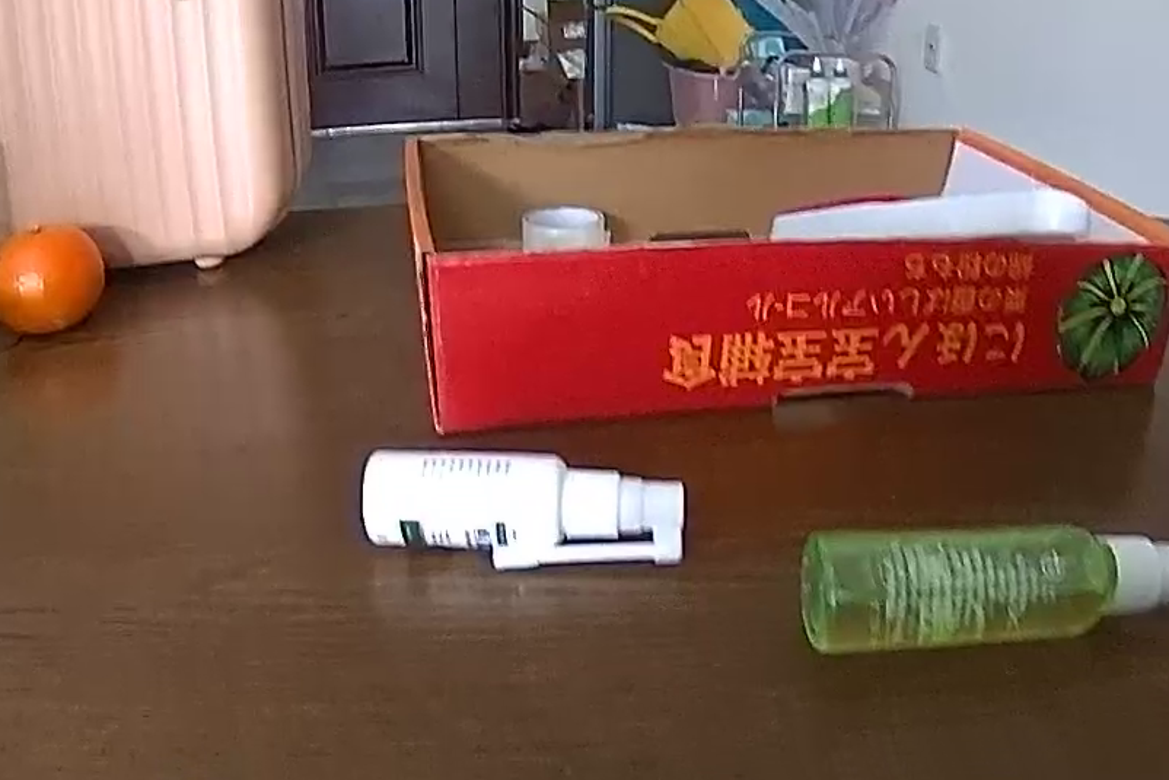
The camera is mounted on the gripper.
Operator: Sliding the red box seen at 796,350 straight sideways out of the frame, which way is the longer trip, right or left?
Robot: left
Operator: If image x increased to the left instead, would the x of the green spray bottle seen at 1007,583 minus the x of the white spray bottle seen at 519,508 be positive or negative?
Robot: negative
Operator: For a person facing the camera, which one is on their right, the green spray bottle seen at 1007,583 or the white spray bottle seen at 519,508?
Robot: the white spray bottle
